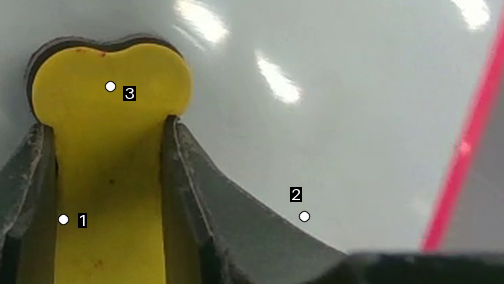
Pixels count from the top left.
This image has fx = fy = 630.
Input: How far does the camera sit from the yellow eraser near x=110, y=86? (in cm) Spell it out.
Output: Fourteen centimetres
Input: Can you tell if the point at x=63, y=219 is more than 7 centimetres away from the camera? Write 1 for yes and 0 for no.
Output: 1
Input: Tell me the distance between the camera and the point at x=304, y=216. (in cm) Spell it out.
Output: Twenty centimetres
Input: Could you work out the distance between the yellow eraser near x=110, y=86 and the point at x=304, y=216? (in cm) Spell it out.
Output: Eight centimetres
